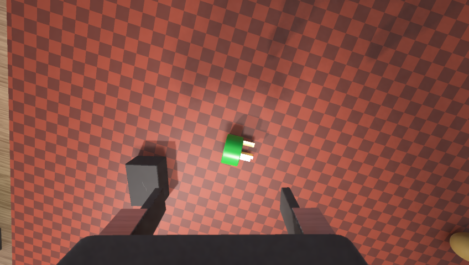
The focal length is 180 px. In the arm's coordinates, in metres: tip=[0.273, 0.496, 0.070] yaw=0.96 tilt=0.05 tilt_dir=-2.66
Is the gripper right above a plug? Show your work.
Plug: pixel (235, 150)
Spot straight below the gripper: (230, 156)
Error right in the image ~ 0.008 m
Error up in the image ~ 0.008 m
Image right, in the arm's axes = (cos(yaw), sin(yaw)) = (cos(0.96), sin(0.96)) = (0.574, 0.819)
Image up, in the arm's axes = (-sin(yaw), cos(yaw)) = (-0.819, 0.574)
Move = error right * image right + error up * image up = 0.008 * (0.574, 0.819) + 0.008 * (-0.819, 0.574) = (-0.002, 0.011) m
Target = tip + move = (0.273, 0.496) + (-0.002, 0.011) = (0.271, 0.507) m
Distance to move = sqrt((-0.002)**2 + 0.011**2) = 0.011 m
Lined up (within 0.02 m)? 0.011 < 0.02, so yes
